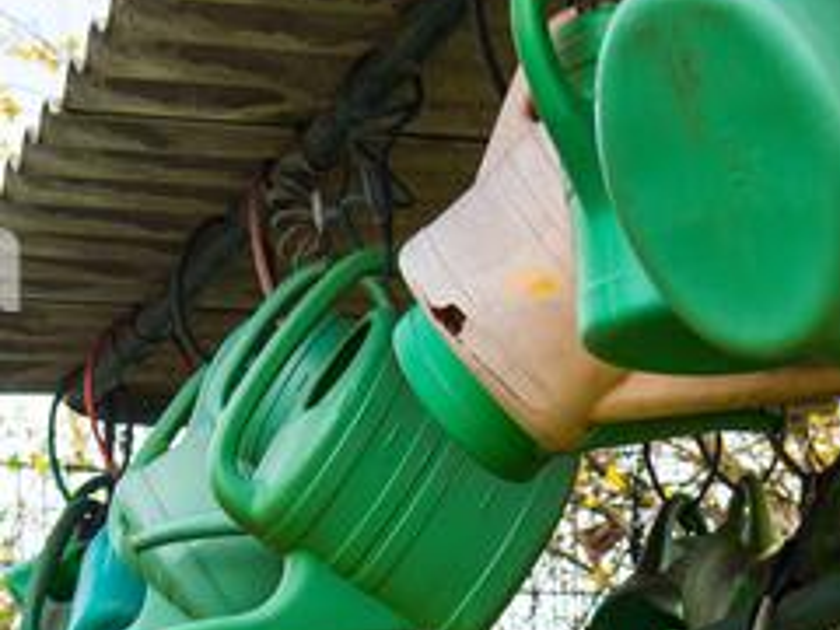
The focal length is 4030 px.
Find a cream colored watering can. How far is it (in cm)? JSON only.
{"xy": [530, 316], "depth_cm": 353.1}
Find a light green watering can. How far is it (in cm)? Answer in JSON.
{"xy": [218, 547], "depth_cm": 435.8}
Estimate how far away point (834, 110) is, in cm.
291.2
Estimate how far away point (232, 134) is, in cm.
476.0
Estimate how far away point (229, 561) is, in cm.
434.6
